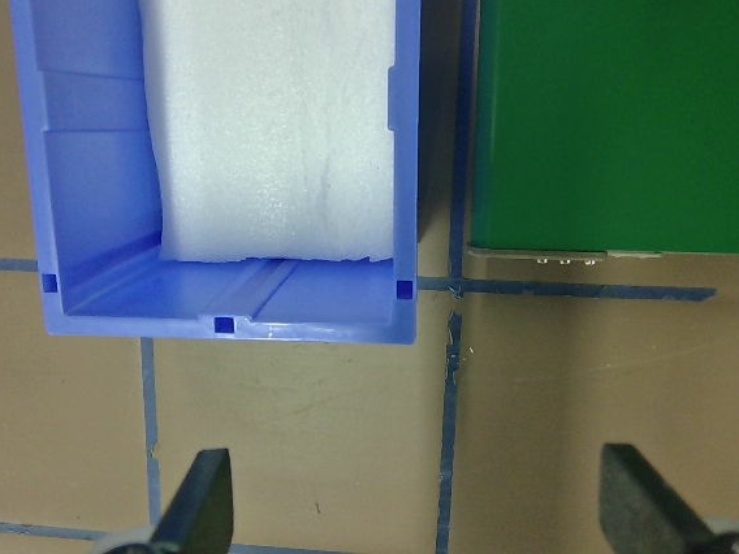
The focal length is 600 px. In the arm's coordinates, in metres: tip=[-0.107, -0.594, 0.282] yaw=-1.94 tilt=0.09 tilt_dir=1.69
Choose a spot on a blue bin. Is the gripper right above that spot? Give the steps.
Blue bin: at (107, 284)
Spot straight below the gripper: (413, 310)
Error right in the image ~ -0.186 m
Error up in the image ~ 0.004 m
Image right, in the arm's axes = (cos(yaw), sin(yaw)) = (cos(-1.94), sin(-1.94)) = (-0.361, -0.933)
Image up, in the arm's axes = (-sin(yaw), cos(yaw)) = (0.933, -0.361)
Move = error right * image right + error up * image up = -0.186 * (-0.361, -0.933) + 0.004 * (0.933, -0.361) = (0.071, 0.172) m
Target = tip + move = (-0.107, -0.594) + (0.071, 0.172) = (-0.036, -0.422) m
Distance to move = sqrt(0.071**2 + 0.172**2) = 0.186 m
Lined up (within 0.02 m)? 0.186 >= 0.02, so no
